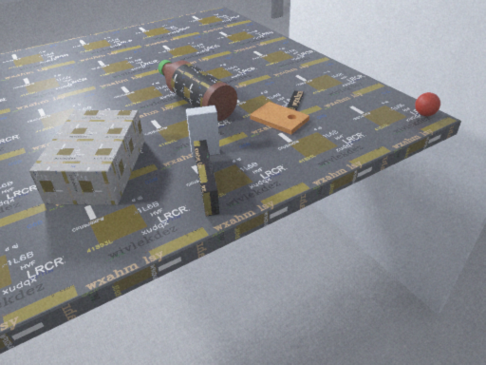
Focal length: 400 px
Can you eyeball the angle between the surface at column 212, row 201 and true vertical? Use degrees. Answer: 0
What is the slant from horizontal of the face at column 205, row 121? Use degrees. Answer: 90
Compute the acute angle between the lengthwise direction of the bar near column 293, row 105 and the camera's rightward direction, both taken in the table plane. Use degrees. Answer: 72
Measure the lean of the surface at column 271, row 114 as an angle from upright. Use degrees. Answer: 90
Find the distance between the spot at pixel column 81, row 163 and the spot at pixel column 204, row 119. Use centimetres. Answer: 18
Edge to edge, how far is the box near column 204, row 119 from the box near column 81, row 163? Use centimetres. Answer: 8
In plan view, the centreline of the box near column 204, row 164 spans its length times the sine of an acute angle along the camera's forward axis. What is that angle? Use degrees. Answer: 79
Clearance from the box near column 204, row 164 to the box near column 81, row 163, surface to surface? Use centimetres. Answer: 9
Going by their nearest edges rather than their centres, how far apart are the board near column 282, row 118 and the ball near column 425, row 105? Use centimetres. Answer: 18
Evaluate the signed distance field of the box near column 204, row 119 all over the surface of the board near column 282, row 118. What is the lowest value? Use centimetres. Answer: 10
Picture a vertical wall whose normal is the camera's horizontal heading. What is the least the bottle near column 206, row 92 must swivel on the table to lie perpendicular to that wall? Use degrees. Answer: 37
